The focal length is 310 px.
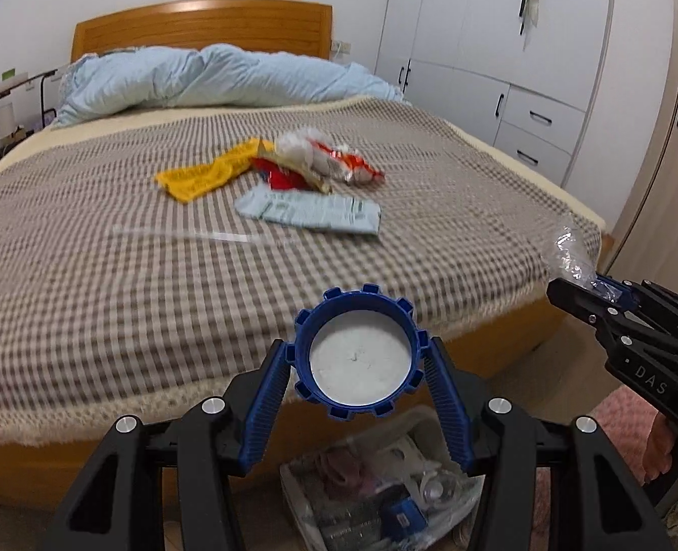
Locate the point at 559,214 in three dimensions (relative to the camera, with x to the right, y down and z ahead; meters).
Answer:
(0.450, -0.123, 0.512)

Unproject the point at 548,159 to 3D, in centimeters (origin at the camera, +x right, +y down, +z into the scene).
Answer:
(91.3, -50.6, 106.9)

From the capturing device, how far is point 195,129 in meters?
0.66

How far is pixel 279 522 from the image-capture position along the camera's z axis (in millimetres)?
438

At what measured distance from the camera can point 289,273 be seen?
273 millimetres

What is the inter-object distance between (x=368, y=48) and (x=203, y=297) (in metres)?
2.45

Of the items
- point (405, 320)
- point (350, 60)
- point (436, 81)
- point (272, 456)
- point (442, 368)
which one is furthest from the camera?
point (350, 60)

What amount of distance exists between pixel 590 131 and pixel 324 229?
125.7cm

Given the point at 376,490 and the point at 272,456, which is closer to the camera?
the point at 272,456

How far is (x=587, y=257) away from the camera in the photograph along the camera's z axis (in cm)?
15.8

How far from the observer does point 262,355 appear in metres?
0.23

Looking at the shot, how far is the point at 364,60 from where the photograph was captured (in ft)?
6.50

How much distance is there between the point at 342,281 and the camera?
27.3 centimetres

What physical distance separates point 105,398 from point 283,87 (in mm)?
1008

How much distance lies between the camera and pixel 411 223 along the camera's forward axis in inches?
15.05

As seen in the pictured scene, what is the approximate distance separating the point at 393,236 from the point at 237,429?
0.984 ft

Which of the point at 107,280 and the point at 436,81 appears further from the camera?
the point at 436,81

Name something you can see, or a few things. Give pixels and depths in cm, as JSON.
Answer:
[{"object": "brown-and-cream checked blanket", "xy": [106, 282], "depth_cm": 22.5}, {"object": "yellow wrapper", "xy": [202, 175], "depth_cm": 39.4}, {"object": "pale blue flat packet", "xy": [308, 211], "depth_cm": 35.5}, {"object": "red-and-white snack packet", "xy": [339, 161], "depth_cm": 46.6}, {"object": "light blue duvet", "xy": [217, 80], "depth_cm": 82.7}]
